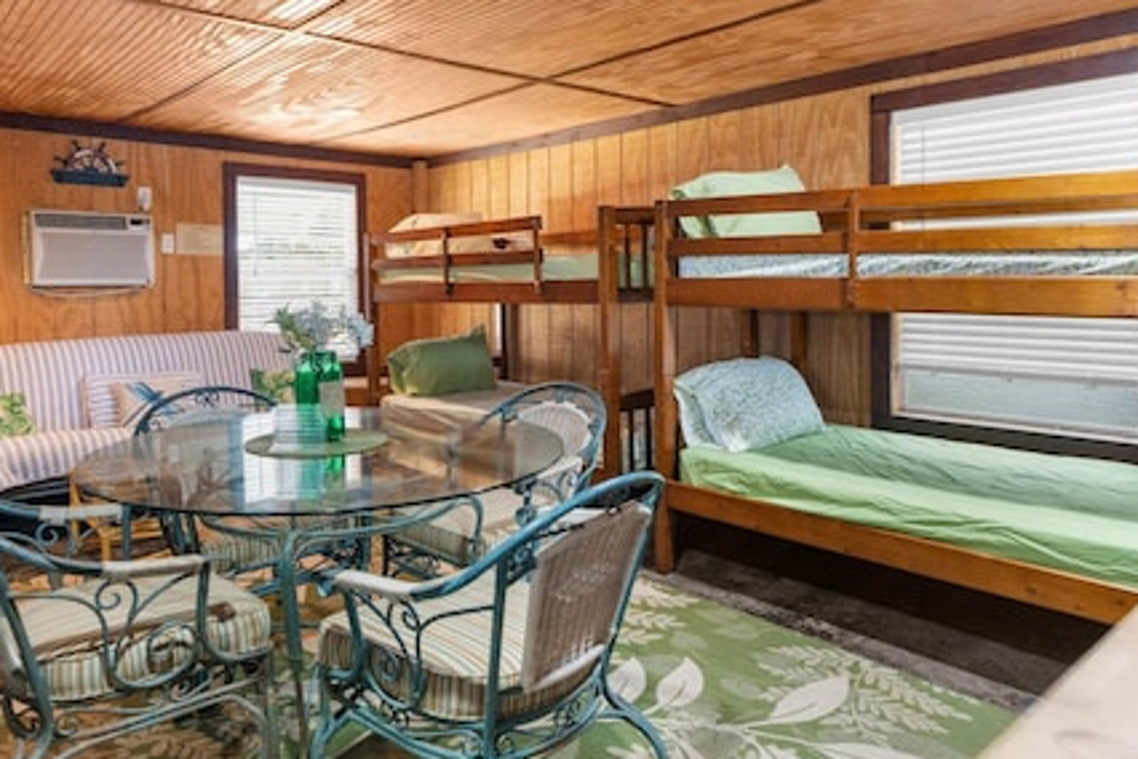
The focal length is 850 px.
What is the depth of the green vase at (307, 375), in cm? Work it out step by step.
Opposite edges: (305, 350), (305, 405)
Actual size ~ 18.4 cm
Size in pixels = 405 - 350 = 55 px
Depth = focal length * actual size / size in pixels = 850 * 18.4 / 55 = 284.4 cm
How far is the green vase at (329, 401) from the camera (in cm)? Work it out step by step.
Opposite edges: (329, 350), (334, 441)
Actual size ~ 29.9 cm
Size in pixels = sqrt((334 - 329)**2 + (441 - 350)**2) = 91 px
Depth = focal length * actual size / size in pixels = 850 * 29.9 / 91 = 279.3 cm
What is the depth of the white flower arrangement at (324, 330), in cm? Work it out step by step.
Opposite edges: (276, 329), (372, 324)
Actual size ~ 29.9 cm
Size in pixels = sqrt((372 - 276)**2 + (329 - 324)**2) = 96 px
Depth = focal length * actual size / size in pixels = 850 * 29.9 / 96 = 264.7 cm
